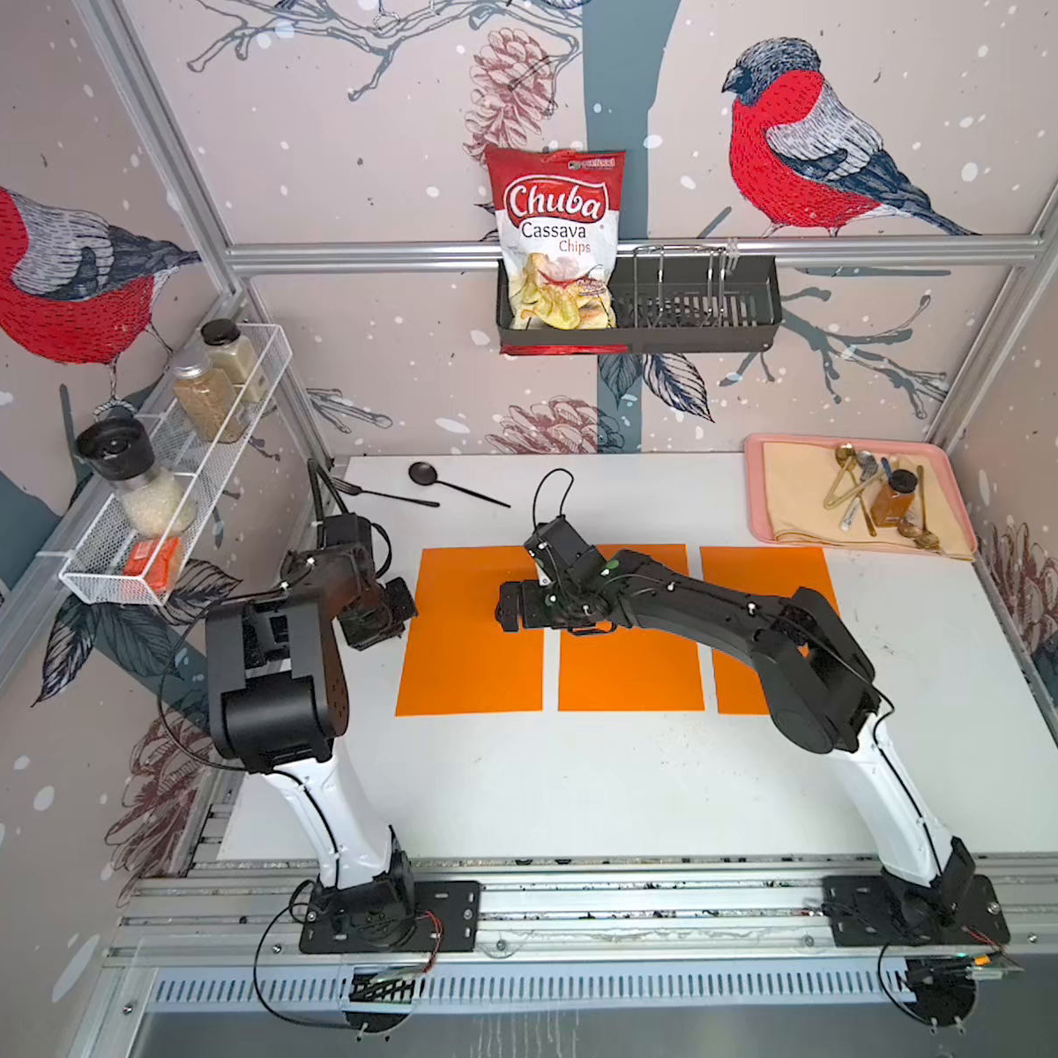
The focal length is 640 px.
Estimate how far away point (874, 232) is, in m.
0.969
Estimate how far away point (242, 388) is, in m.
0.823
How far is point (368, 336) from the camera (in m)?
1.091
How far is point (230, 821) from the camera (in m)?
0.823
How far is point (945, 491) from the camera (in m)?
1.156
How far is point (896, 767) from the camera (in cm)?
61.3
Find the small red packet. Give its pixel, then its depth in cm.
(151, 560), 64.4 cm
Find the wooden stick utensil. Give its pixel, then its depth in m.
(923, 526), 1.105 m
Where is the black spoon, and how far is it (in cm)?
(422, 473), 118.6 cm
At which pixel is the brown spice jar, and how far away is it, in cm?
(204, 395), 76.1 cm
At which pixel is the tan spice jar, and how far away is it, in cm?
(229, 349), 81.5 cm
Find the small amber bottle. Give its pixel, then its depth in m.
(891, 503), 1.068 m
